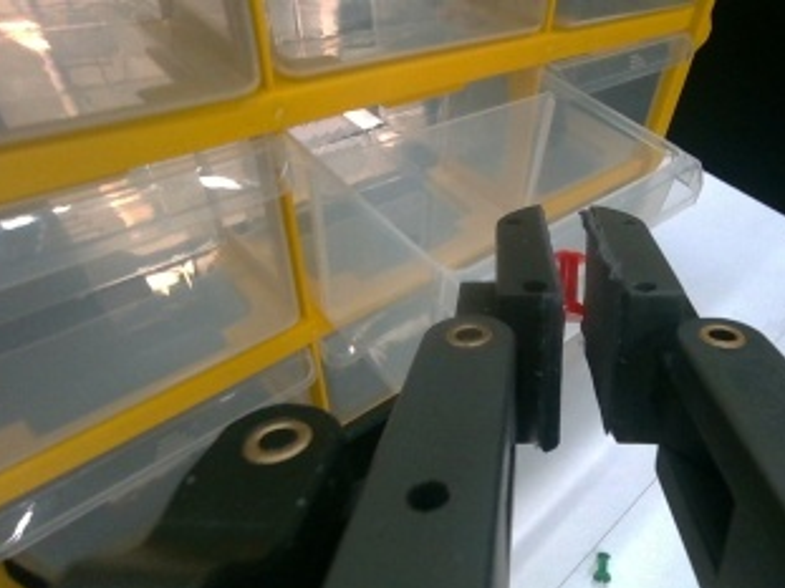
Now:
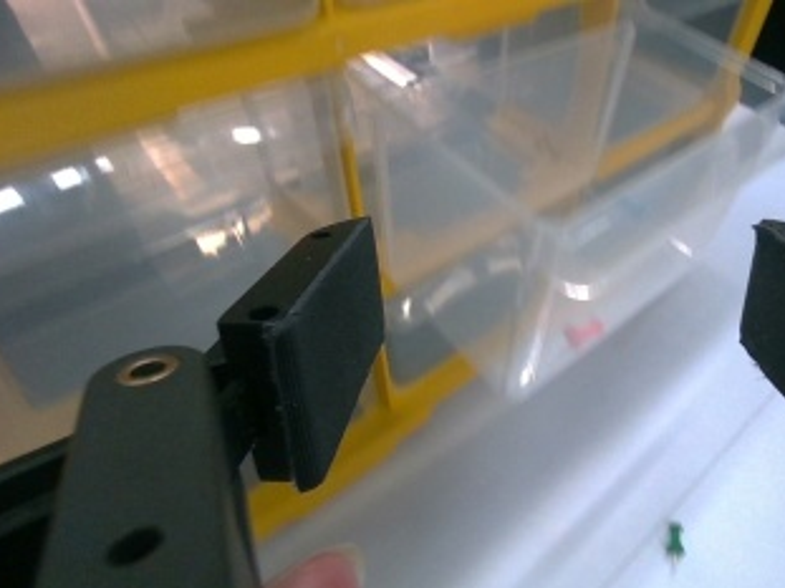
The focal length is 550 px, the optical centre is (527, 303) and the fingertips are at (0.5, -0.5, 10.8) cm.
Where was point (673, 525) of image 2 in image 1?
[601, 553]
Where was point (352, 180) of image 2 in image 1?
[291, 227]
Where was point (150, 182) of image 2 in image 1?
[103, 223]
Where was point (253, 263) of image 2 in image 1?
[200, 303]
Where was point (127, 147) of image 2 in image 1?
[83, 193]
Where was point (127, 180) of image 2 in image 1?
[80, 220]
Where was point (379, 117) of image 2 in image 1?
[314, 173]
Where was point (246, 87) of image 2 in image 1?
[192, 147]
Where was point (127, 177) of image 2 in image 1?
[80, 218]
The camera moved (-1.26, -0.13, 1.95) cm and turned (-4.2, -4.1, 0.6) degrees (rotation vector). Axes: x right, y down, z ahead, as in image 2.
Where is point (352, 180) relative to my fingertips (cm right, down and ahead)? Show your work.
In image 1: (291, 227)
Lens distortion: small, but there's too little parallax to triangulate reliably
Depth ≈ 17.3 cm
Right of the camera = (x - centre x) * depth / focal length = (352 - 527) * 17.3 / 550 = -5.5 cm
Down from the camera = (y - centre y) * depth / focal length = (180 - 303) * 17.3 / 550 = -3.9 cm
Offset = (right, down, depth) - fingertips = (-5.5, -3.9, 17.3) - (0.5, -0.5, 10.8) = (-6.0, -3.4, 6.5) cm
If I closed now, would that point be between the fingertips? no
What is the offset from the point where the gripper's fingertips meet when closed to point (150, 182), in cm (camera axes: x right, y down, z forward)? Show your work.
In image 1: (103, 223)
Lens distortion: small, but there's too little parallax to triangulate reliably
Depth ≈ 12.9 cm
Right of the camera ≈ -9.0 cm
Down from the camera ≈ -2.9 cm
Offset = (right, down, depth) - fingertips = (-9.0, -2.9, 12.9) - (0.5, -0.5, 10.8) = (-9.5, -2.4, 2.1) cm
If I closed now, would that point be between the fingertips? no
